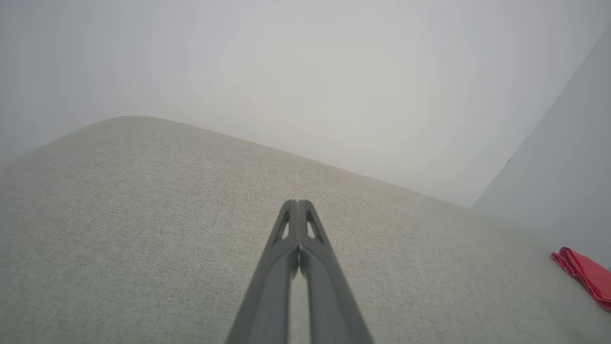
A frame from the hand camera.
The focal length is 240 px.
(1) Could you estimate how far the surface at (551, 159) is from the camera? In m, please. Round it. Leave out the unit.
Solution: 0.75
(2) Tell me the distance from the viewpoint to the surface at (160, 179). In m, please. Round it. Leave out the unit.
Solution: 0.31
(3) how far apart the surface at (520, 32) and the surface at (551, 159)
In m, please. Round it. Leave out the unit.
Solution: 0.45
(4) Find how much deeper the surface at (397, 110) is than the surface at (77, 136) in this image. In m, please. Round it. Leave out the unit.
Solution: 0.30
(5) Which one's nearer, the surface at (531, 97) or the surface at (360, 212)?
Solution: surface at (360, 212)
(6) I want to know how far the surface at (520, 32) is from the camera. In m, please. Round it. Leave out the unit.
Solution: 0.55
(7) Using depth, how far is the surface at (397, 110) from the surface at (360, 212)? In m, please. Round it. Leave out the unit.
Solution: 0.40
